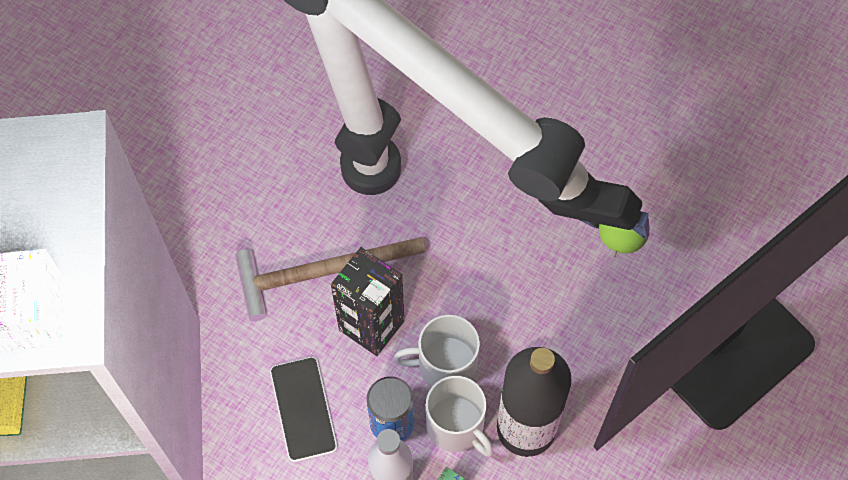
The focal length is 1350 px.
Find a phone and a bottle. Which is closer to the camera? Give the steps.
Phone: at (303, 409), depth ≈ 199.5 cm
Bottle: at (532, 400), depth ≈ 175.1 cm
Compare the depths: 175.1 < 199.5
Closer: bottle
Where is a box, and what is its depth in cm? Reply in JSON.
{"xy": [368, 301], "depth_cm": 186.9}
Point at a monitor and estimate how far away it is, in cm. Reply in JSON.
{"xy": [720, 316], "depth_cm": 167.6}
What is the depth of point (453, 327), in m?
1.999
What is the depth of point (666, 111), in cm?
220.5
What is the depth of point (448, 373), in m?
1.932
